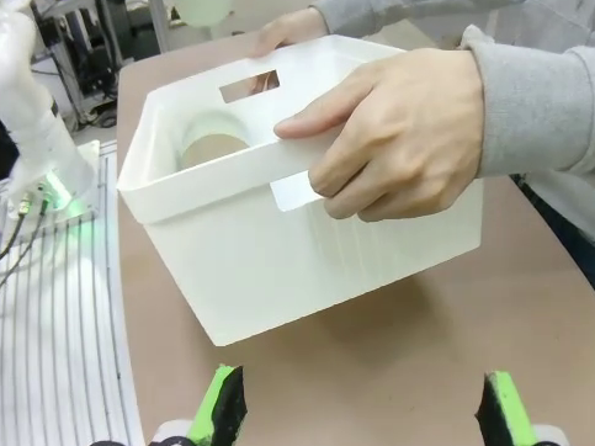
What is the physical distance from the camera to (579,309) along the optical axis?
488mm

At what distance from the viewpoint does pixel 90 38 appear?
2244mm

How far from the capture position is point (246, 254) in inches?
12.55

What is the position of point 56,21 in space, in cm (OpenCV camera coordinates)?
(-125.5, -104.0, 188.2)

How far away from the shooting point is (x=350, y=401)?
45.0 centimetres

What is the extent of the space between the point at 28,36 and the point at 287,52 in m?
0.50

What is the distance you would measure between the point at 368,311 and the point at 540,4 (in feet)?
1.51

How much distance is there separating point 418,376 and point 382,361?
44 mm

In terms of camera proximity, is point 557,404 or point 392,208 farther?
point 557,404

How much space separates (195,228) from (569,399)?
45.0 centimetres

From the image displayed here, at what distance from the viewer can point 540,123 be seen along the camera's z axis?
222mm

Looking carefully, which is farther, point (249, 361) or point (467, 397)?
point (249, 361)

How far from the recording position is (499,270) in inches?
21.25

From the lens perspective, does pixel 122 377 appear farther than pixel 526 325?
Yes

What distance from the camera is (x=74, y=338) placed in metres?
0.68

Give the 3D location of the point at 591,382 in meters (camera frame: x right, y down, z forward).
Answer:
(0.353, 0.191, 0.424)

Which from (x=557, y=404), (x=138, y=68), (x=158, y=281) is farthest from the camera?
(x=138, y=68)

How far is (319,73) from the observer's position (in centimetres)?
56.3

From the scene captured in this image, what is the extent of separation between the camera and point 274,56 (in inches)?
21.22

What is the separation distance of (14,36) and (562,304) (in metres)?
0.94

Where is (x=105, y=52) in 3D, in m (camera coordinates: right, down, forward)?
(-1.125, -0.992, 2.278)

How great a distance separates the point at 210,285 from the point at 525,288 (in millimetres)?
412

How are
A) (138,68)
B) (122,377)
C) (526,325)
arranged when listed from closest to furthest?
(526,325) < (122,377) < (138,68)
